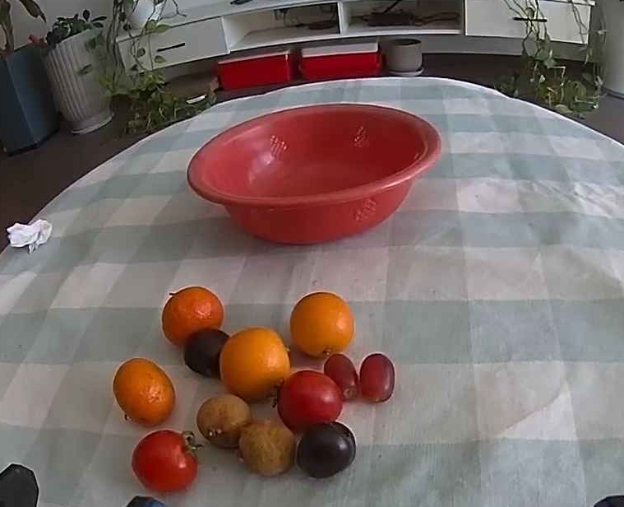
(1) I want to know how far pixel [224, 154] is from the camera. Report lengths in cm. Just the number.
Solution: 43.0
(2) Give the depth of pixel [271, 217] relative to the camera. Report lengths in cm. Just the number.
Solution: 34.1
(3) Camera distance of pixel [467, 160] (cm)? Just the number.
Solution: 46.2
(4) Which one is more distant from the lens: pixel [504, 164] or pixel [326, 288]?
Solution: pixel [504, 164]
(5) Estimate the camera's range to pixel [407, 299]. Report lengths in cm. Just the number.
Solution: 32.0
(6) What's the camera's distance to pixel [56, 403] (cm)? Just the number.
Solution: 29.4
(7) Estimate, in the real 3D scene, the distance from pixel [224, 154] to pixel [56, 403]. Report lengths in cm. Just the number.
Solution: 24.3
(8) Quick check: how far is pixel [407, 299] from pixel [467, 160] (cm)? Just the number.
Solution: 20.5
